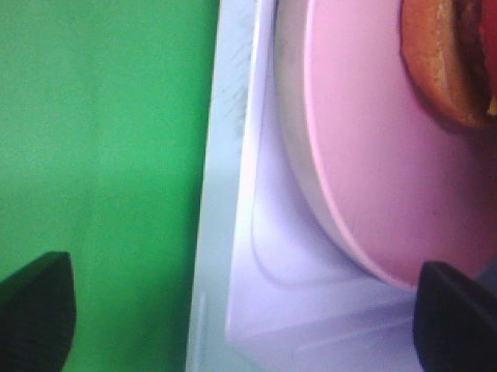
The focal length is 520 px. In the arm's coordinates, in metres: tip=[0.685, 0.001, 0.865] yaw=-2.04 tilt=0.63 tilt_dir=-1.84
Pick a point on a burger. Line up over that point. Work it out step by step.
Burger: pixel (492, 9)
Where the gripper would land: (79, 176)
Gap right in the picture ≈ 0.125 m
Gap up in the picture ≈ 0.067 m
Picture right, in the arm's axes = (cos(yaw), sin(yaw)) = (cos(-2.04), sin(-2.04)) = (-0.452, -0.892)
Picture up, in the arm's axes = (-sin(yaw), cos(yaw)) = (0.892, -0.452)
Move = gap right * picture right + gap up * picture up = 0.125 * (-0.452, -0.892) + 0.067 * (0.892, -0.452) = (0.003, -0.142) m
Goal = tip + move = (0.685, 0.001) + (0.003, -0.142) = (0.688, -0.141) m
Distance to move = sqrt(0.003^2 + (-0.142)^2) = 0.142 m
Lined up already (within 0.02 m)? 0.142 >= 0.02, so no
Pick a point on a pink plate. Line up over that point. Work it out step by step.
Pink plate: pixel (407, 188)
Where the gripper would land: (79, 176)
Gap right in the picture ≈ 0.130 m
Gap up in the picture ≈ -0.011 m
Picture right, in the arm's axes = (cos(yaw), sin(yaw)) = (cos(-2.04), sin(-2.04)) = (-0.452, -0.892)
Picture up, in the arm's axes = (-sin(yaw), cos(yaw)) = (0.892, -0.452)
Move = gap right * picture right + gap up * picture up = 0.130 * (-0.452, -0.892) + (-0.011) * (0.892, -0.452) = (-0.069, -0.111) m
Goal = tip + move = (0.685, 0.001) + (-0.069, -0.111) = (0.616, -0.110) m
Distance to move = sqrt((-0.069)^2 + (-0.111)^2) = 0.131 m
Lined up already (within 0.02 m)? 0.131 >= 0.02, so no
